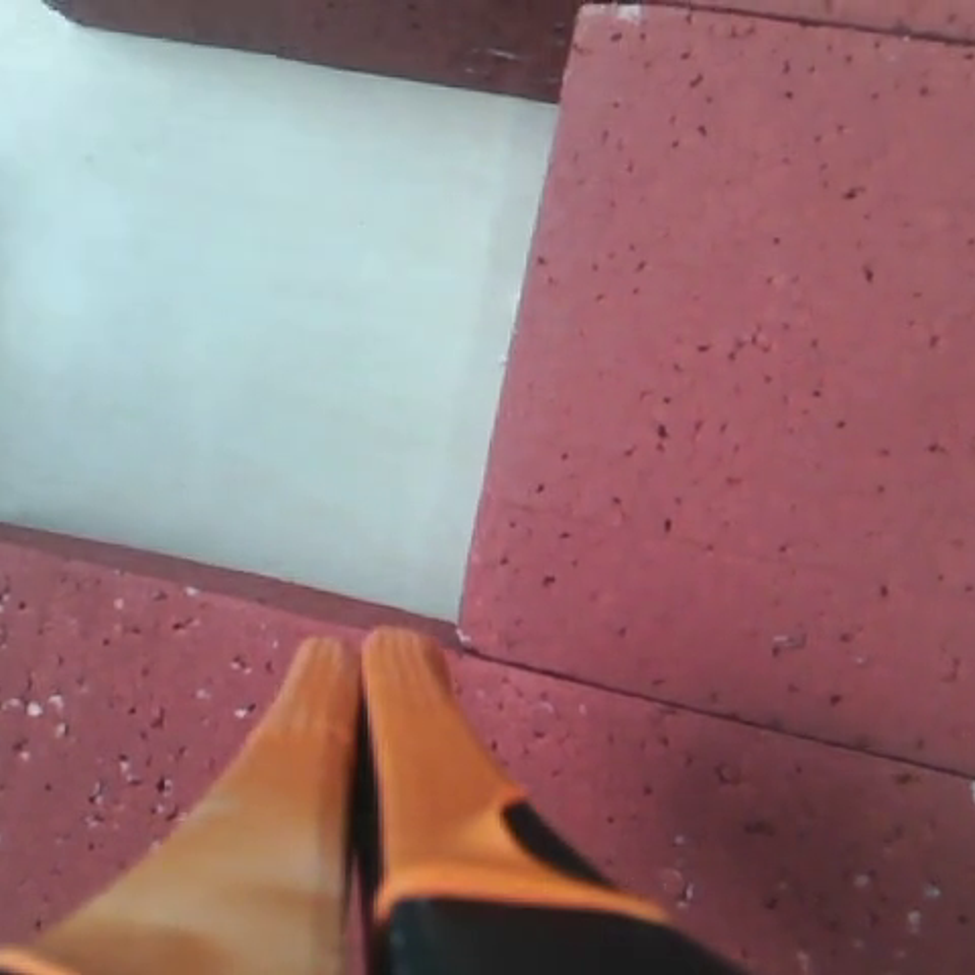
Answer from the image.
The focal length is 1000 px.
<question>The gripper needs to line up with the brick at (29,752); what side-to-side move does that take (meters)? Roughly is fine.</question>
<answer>0.06 meters to the left, roughly.</answer>
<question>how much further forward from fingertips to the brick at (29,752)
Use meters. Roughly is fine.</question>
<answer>I'd say 0.05 meters.</answer>
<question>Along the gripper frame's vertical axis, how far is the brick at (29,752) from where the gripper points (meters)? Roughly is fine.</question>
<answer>The gripper should go 0.05 meters down.</answer>
